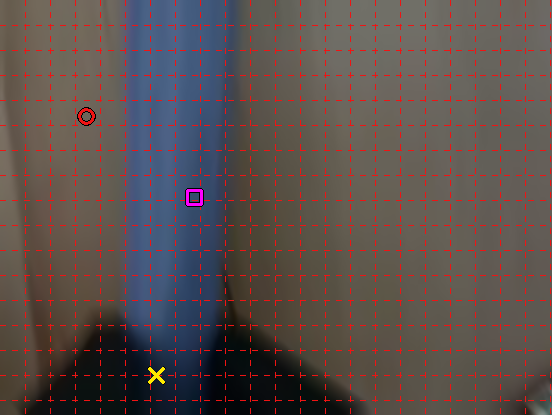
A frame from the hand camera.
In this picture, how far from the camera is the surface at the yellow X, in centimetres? 9.2 centimetres
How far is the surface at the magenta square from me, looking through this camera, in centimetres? 9.1 centimetres
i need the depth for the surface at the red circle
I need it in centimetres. 9.5 centimetres
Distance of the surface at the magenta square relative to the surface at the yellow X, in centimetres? 2.3 centimetres
